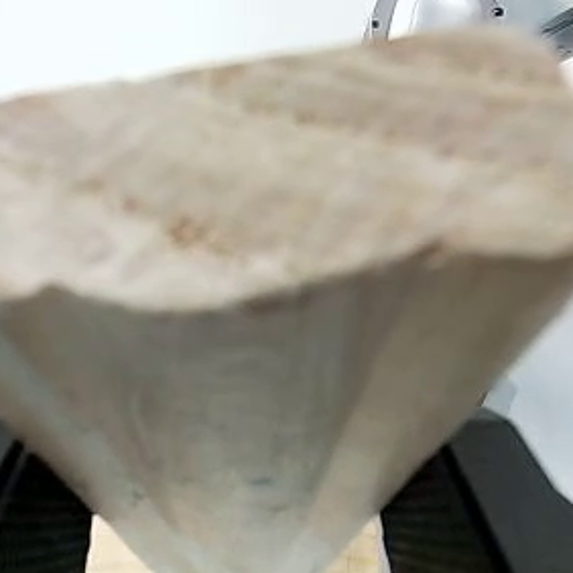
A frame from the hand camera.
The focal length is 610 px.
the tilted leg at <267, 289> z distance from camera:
4.1 centimetres
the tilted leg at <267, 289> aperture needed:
5.5 centimetres
